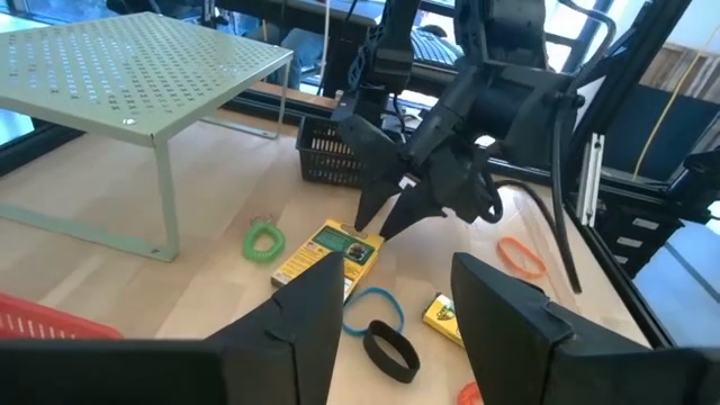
- Suppose the picture is shown in a mirror. Does the red basket @ (30, 321) then appear on the left?
= no
- Suppose the red basket @ (30, 321) moved straight down the image without any sideways drift. Would it end up in the left half of the frame?
= yes
